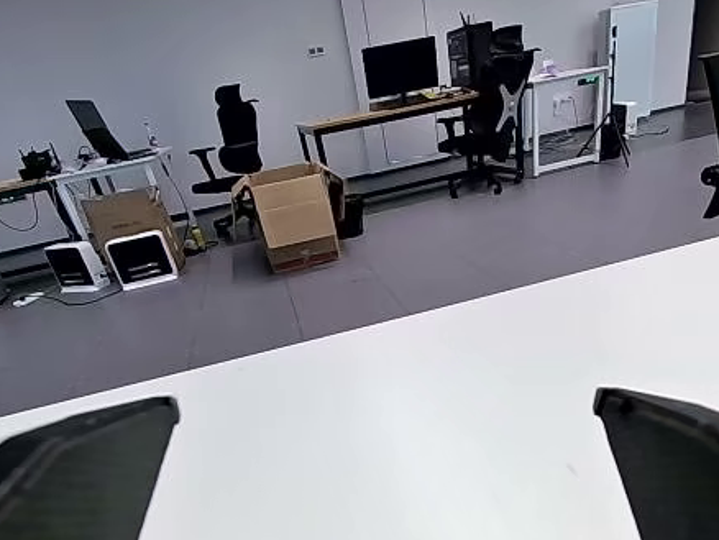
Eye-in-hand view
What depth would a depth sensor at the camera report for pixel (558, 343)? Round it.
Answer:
about 39 centimeters
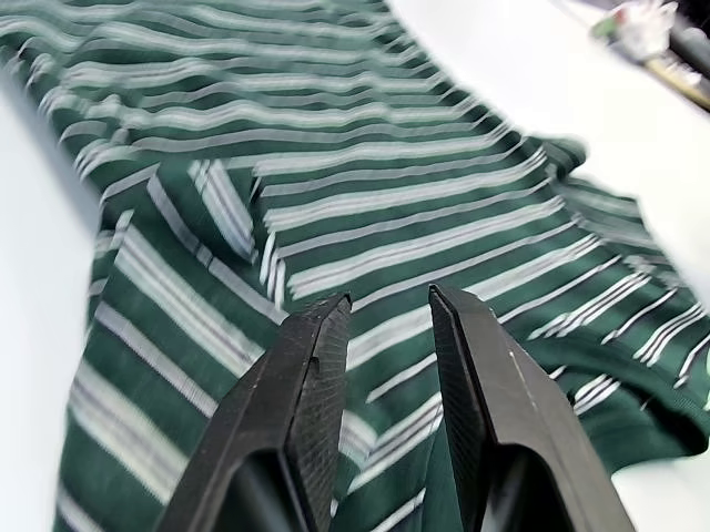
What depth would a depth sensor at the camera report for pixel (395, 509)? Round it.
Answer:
about 13 centimeters
